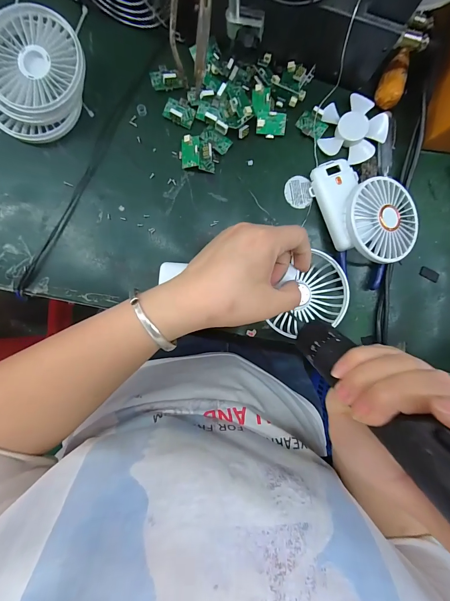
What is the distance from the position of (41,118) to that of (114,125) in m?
0.07

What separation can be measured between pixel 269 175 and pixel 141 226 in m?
0.15

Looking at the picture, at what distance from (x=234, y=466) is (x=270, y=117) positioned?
33.1cm

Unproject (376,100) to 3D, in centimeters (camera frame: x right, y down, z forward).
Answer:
(16.3, -21.5, 31.3)

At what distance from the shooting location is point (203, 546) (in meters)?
0.18

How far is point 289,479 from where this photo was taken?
0.23m

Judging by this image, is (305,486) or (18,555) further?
(305,486)

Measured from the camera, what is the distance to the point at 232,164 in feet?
1.02

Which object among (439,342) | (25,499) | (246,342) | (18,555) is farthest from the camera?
(246,342)

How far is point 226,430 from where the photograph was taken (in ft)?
0.95

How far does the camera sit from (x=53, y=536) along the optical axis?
0.550 feet

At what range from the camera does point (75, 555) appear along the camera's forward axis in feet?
0.52

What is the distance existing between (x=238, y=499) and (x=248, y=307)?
13.7 centimetres

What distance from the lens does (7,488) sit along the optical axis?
20.7 cm

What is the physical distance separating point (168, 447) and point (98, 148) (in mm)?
296

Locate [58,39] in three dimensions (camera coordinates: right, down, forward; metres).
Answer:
(-0.152, -0.238, 0.265)

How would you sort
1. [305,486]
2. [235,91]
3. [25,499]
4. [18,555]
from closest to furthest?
[18,555] < [25,499] < [305,486] < [235,91]

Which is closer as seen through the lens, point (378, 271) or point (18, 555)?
point (18, 555)

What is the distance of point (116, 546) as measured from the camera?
16.9 cm

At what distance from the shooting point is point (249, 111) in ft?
0.98

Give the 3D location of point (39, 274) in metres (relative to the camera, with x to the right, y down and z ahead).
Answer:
(-0.190, -0.027, 0.298)

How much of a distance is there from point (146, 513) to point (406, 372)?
181 millimetres

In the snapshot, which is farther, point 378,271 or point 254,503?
point 378,271
